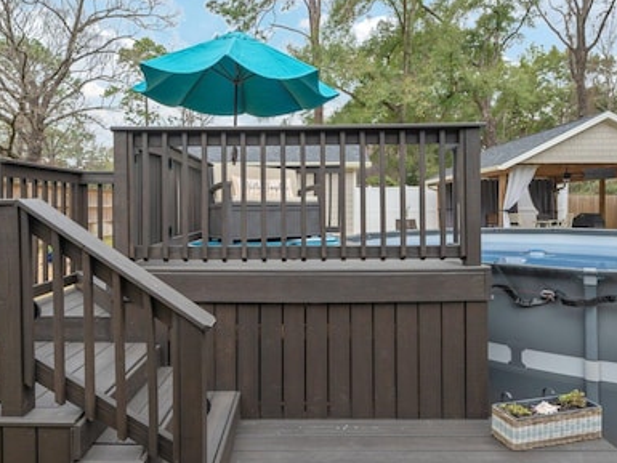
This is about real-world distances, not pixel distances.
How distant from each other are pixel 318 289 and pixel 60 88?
1460 cm

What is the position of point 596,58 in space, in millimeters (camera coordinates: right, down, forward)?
(11395, -6866, 20801)

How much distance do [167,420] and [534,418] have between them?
185 cm

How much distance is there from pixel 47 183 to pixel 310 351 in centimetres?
207

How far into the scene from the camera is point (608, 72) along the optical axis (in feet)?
70.3

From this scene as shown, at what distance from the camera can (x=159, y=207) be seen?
3489mm

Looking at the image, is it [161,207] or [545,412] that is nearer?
[545,412]

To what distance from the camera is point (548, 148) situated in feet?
39.2

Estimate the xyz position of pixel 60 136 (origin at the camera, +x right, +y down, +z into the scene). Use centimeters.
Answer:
(-892, -339, 1803)

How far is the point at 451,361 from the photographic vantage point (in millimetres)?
3109

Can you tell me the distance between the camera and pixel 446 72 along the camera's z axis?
17.3m

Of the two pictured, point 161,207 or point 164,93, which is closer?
point 161,207

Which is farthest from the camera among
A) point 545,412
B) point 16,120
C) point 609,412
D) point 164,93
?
point 16,120

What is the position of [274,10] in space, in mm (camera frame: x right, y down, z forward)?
(-1178, -7566, 17486)

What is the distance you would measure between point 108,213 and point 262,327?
1249cm

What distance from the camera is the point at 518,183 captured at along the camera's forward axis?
12.3 m

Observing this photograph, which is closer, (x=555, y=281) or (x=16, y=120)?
(x=555, y=281)

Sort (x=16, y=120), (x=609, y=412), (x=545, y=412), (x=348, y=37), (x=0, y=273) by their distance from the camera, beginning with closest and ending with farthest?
(x=0, y=273), (x=545, y=412), (x=609, y=412), (x=16, y=120), (x=348, y=37)

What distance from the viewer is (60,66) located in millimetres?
14458

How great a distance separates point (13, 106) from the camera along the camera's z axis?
47.1ft

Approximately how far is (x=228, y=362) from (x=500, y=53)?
2013 cm

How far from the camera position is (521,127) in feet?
76.6

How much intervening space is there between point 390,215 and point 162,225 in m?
13.2
